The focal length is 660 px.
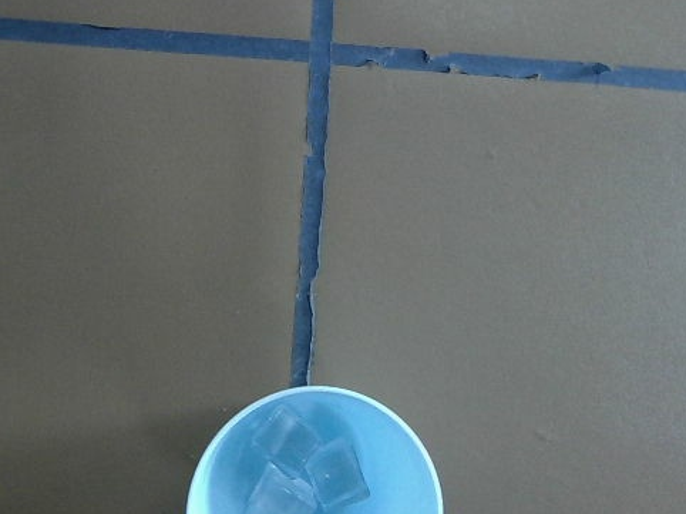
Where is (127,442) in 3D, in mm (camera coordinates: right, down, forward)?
(-91, 78, 272)

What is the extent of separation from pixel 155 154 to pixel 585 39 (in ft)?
0.662

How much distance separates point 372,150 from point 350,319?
76 millimetres

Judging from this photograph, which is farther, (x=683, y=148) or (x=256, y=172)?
(x=683, y=148)

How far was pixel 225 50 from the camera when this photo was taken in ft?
0.965

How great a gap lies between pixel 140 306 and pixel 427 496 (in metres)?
0.144

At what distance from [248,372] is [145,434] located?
0.165 ft

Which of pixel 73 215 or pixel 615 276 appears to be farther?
pixel 615 276

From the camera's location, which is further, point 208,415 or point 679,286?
point 679,286

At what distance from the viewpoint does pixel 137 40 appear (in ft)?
0.953

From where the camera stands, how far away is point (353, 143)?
0.296 meters

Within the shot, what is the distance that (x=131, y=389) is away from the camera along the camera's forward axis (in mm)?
274

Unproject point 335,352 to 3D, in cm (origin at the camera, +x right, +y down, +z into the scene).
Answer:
(-0.3, 4.1, 28.5)

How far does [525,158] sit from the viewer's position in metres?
0.304

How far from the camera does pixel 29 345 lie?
10.69 inches

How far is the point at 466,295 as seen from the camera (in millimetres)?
294

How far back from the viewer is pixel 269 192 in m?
0.290

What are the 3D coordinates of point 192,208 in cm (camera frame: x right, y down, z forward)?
(-6.5, -2.1, 28.5)

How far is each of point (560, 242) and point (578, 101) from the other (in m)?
0.065

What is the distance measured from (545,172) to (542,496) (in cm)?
14.2

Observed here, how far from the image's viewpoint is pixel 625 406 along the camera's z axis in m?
0.297
